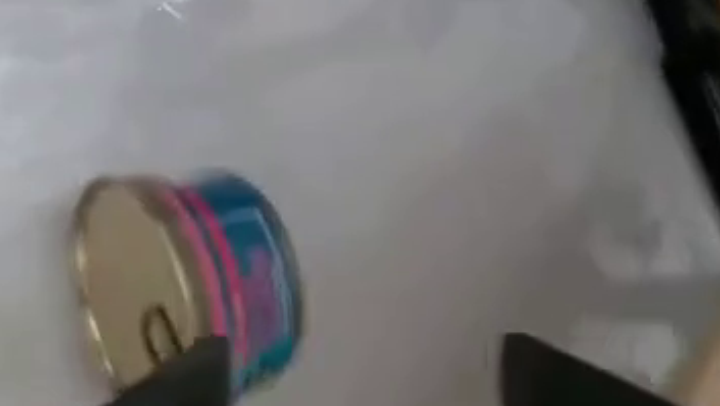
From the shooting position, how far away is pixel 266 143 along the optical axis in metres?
0.312

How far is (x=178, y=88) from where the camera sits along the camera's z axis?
286mm

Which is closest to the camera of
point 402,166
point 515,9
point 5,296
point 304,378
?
point 5,296

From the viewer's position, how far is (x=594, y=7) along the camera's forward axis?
506mm

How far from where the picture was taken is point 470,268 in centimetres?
39.3

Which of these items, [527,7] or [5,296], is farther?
[527,7]

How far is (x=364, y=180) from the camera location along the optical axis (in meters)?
0.348

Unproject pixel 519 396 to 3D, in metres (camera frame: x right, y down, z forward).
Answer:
(0.023, 0.028, 0.097)

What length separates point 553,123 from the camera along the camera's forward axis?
1.513 ft

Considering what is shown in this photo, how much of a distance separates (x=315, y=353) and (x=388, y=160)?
111 millimetres

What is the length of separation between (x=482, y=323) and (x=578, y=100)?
18.3 cm

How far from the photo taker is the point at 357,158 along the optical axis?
34.6 centimetres

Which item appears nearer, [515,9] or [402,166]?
[402,166]

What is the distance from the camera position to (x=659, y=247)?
0.532 metres

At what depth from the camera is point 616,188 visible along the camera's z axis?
1.649 ft

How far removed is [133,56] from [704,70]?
0.462 m

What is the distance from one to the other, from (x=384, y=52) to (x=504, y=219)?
0.130 metres

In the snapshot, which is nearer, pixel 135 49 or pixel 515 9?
pixel 135 49

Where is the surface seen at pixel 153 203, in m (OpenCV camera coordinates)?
(-0.067, 0.000, 0.208)

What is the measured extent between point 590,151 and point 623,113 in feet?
0.183

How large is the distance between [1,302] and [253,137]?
13.1 cm

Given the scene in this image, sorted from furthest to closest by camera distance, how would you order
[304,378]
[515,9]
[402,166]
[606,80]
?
[606,80]
[515,9]
[402,166]
[304,378]

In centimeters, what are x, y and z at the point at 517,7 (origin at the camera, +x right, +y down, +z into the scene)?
(10.0, -12.5, 44.7)
